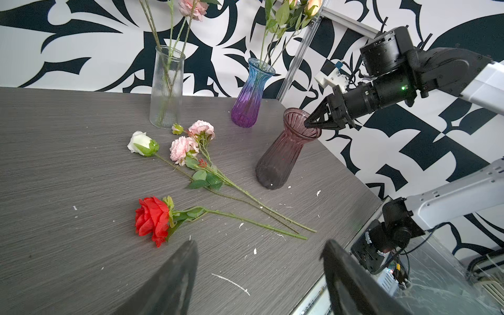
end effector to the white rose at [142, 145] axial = 32.1 cm
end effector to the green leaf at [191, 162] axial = 34.0 cm
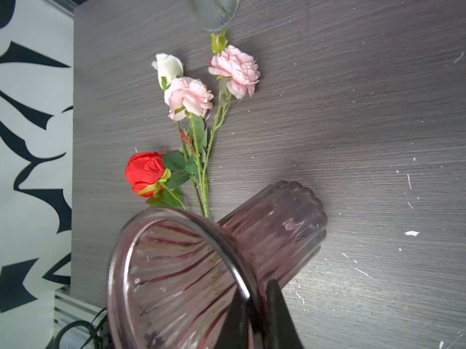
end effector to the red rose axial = 24.9 cm
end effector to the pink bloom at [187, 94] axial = 26.7 cm
